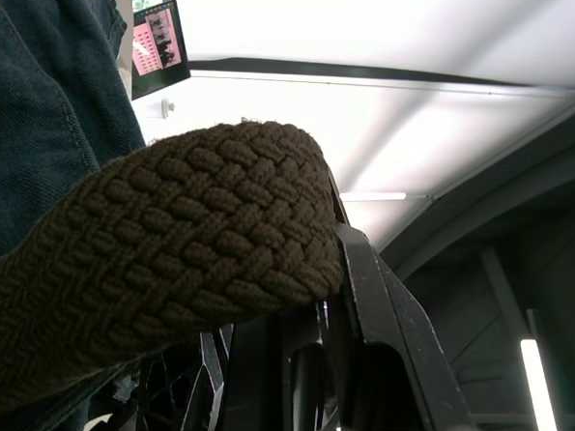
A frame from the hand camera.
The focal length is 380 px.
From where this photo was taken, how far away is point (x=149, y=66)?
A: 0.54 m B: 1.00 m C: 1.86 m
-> B
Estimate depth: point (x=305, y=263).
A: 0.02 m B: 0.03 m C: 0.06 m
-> C
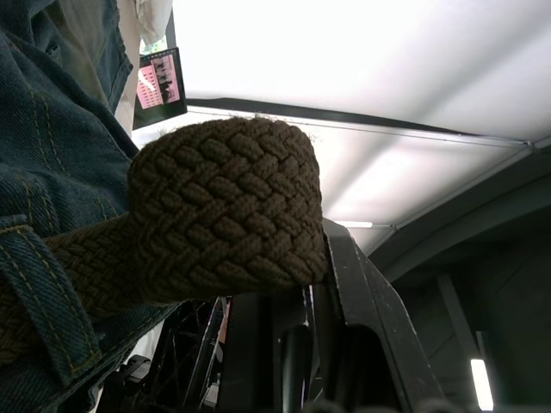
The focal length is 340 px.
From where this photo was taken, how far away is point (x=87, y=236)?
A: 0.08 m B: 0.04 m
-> A
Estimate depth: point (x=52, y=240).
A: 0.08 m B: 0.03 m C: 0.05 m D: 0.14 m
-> A
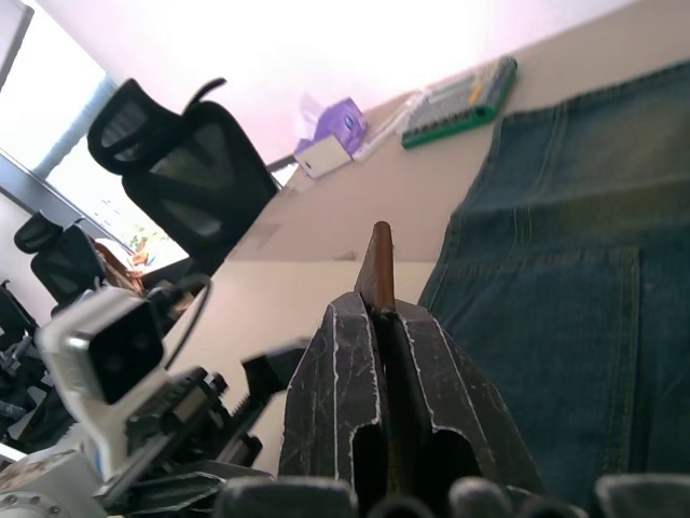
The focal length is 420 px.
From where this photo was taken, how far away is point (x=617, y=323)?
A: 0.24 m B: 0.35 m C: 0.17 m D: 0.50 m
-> A
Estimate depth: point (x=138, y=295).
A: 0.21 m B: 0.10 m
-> A
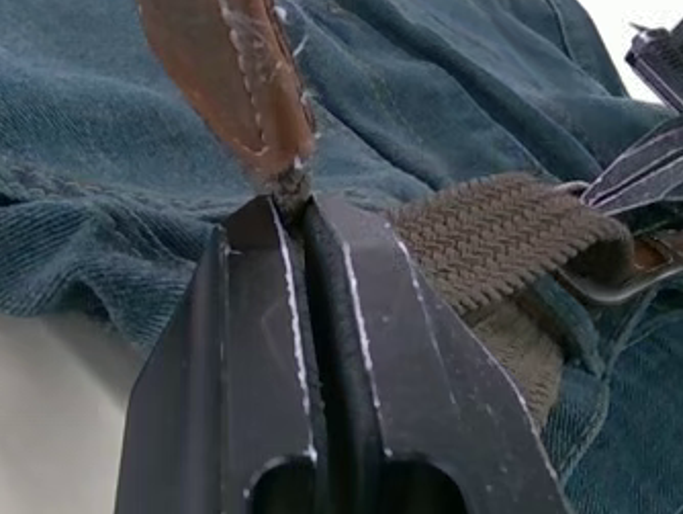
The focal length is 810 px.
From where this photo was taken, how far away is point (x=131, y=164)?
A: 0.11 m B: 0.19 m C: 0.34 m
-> B
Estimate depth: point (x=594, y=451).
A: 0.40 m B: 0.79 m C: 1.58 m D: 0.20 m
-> D
